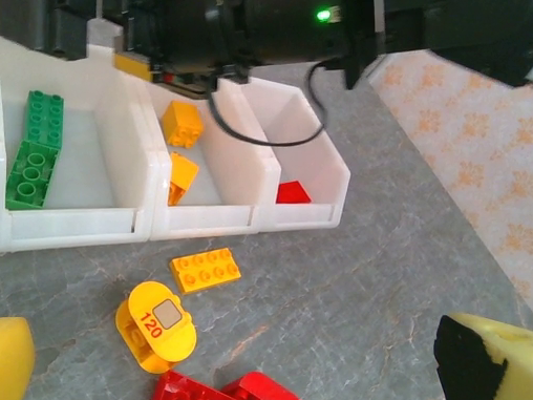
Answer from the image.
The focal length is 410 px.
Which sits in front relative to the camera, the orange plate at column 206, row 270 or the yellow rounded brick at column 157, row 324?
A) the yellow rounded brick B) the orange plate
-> A
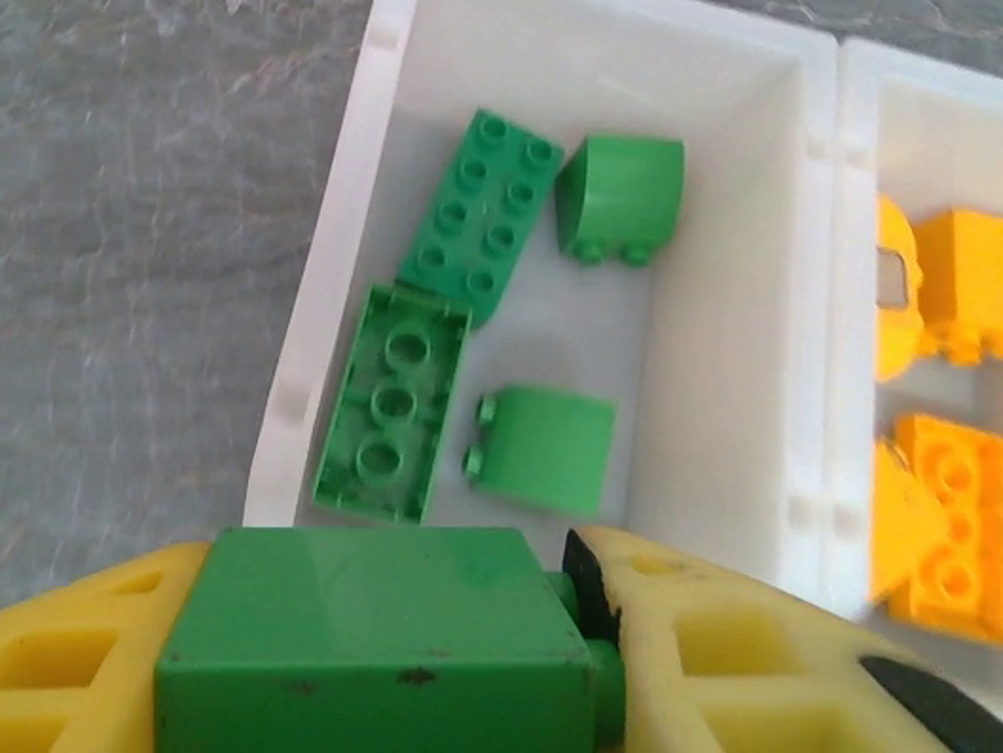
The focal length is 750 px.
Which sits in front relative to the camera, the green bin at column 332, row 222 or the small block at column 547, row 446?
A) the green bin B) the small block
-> A
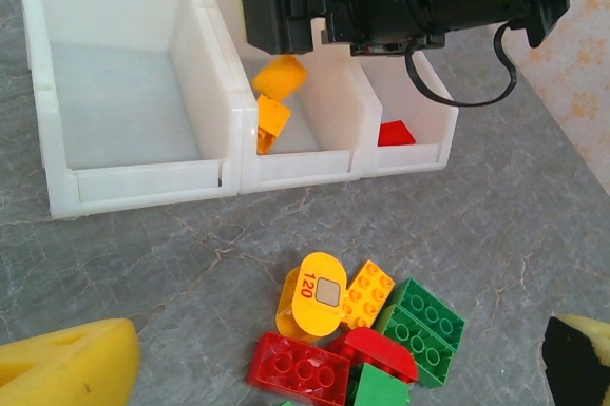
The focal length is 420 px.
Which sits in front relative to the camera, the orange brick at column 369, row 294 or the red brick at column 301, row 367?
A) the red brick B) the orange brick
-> A
